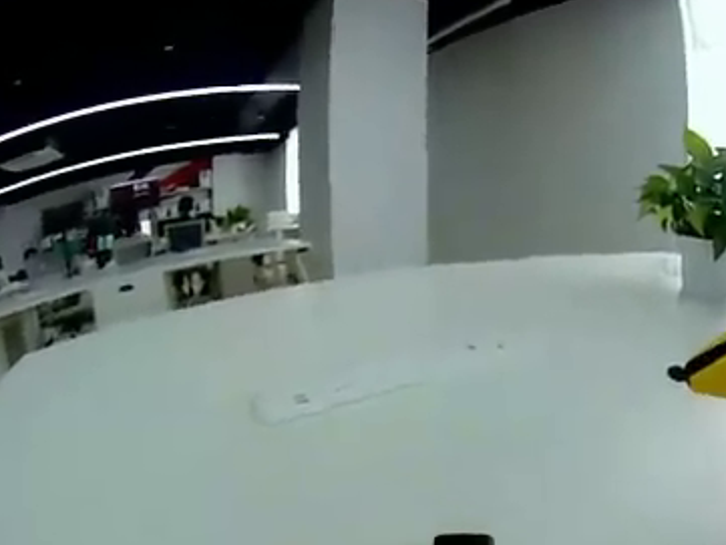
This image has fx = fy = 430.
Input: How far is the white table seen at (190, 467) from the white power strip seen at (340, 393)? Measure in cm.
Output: approx 15.2 centimetres
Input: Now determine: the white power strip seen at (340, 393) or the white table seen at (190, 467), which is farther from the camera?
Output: It's the white power strip.
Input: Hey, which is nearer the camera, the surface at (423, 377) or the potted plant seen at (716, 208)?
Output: That would be the surface at (423, 377).
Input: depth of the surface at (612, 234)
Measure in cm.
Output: Around 205.5 centimetres.
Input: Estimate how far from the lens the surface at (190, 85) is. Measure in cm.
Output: Roughly 358.0 centimetres.
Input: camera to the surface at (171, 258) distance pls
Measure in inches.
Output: The camera is 82.2 inches from the surface at (171, 258).
